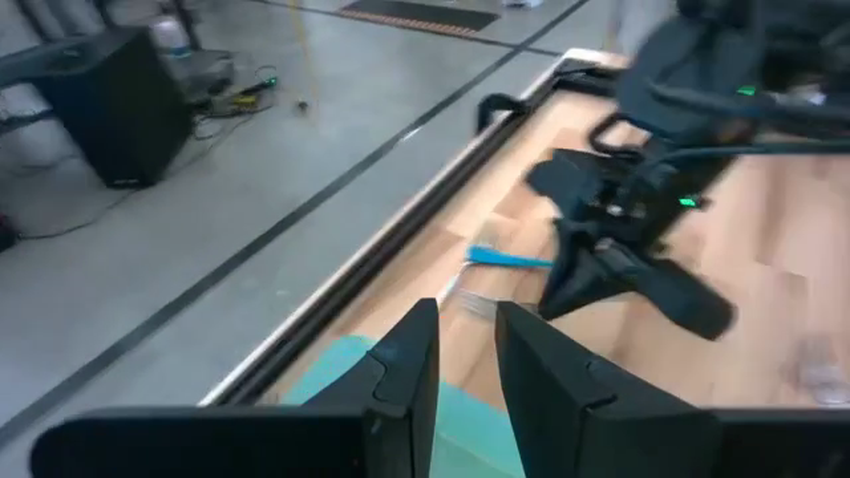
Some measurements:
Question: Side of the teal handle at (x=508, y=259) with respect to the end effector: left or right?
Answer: right

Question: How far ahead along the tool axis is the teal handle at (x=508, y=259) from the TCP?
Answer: 318 millimeters

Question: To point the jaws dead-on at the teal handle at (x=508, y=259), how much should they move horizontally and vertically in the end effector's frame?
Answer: right 71 millimeters / down 113 millimeters

